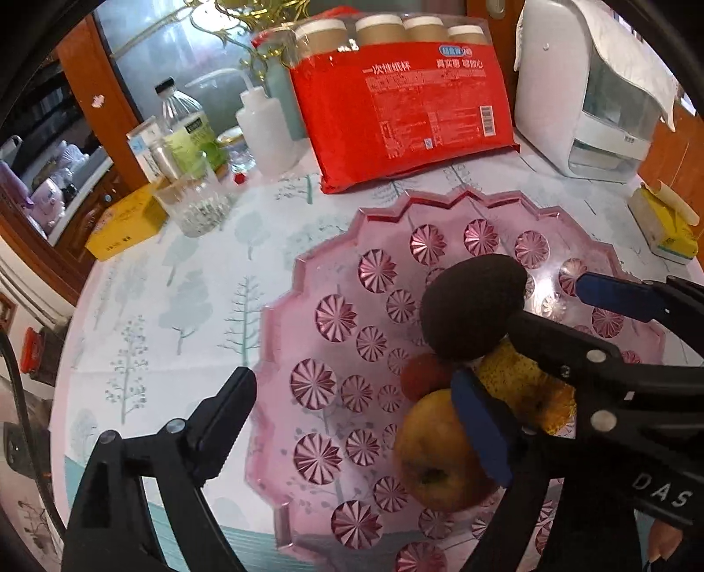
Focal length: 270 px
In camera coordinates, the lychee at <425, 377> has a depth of 14.9 cm.
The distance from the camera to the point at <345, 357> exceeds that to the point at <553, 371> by 9.1 cm.
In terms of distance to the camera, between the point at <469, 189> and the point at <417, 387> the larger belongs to the point at <469, 189>.
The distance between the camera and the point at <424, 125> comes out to 24.1 cm.
